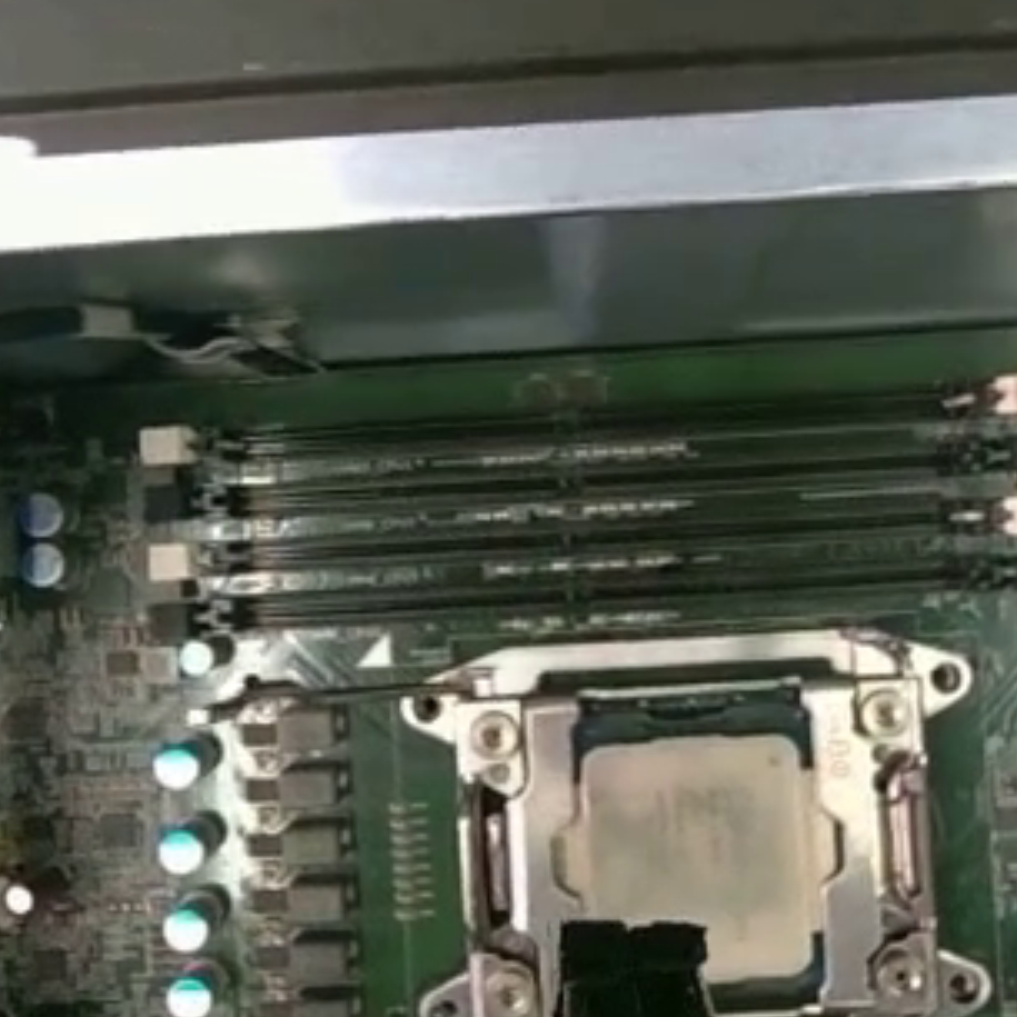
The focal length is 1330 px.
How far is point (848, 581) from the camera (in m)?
0.238
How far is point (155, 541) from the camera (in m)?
0.236
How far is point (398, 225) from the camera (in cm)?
9.6
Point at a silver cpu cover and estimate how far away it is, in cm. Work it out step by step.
Location: (725, 781)
Endpoints: (466, 859), (929, 834)
Apparent size = sqrt((929 - 466)^2 + (859 - 834)^2) = 464 px
True size: about 8.2 cm
Distance = focal length * true size / apparent size = 1330 * 8.2 / 464 = 23.5 cm
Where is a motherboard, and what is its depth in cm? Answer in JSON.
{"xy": [1005, 675], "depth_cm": 23.9}
